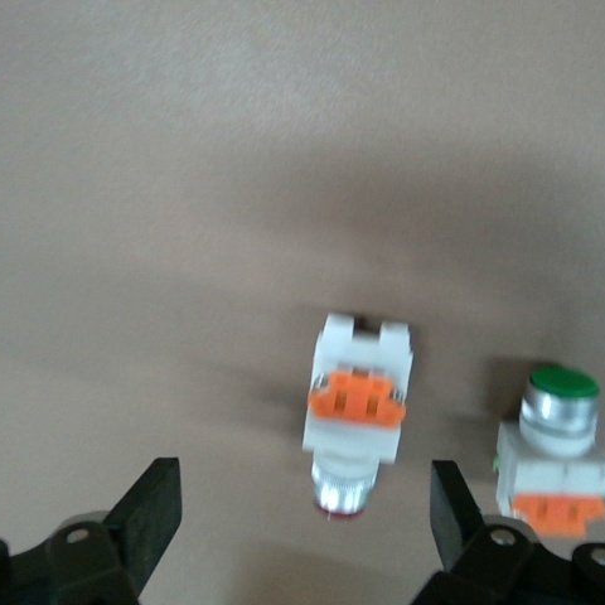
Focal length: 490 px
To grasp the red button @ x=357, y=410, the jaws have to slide right.
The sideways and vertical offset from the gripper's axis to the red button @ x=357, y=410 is 1.9 cm to the right and 2.1 cm up.
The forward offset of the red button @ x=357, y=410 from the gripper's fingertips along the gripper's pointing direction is 2.4 cm.
